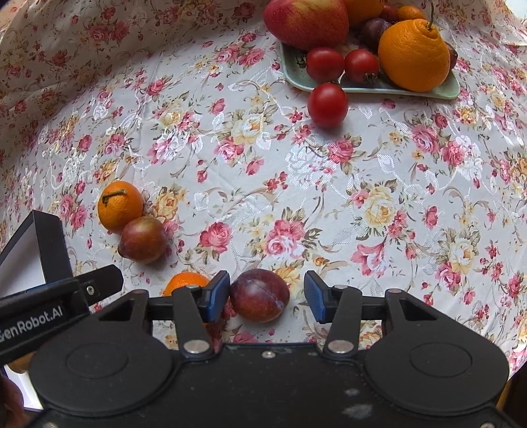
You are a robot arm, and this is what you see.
how wide would u say the dark red round plum is
Answer:
3.1 centimetres.
quick check: the floral-clothed table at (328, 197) or the dark red round plum closer to cam?
Answer:
The dark red round plum.
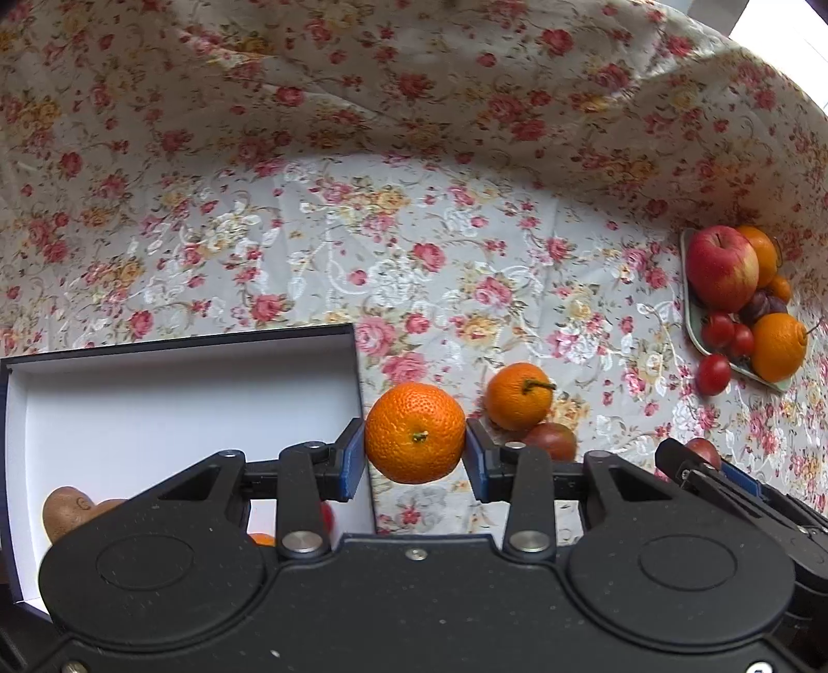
how wide would u say the stemmed mandarin at (518, 396) is
Answer:
4.5 centimetres.
quick check: the dark-rimmed white box or the pitted mandarin at (415, 423) closer to cam?
Answer:
The pitted mandarin.
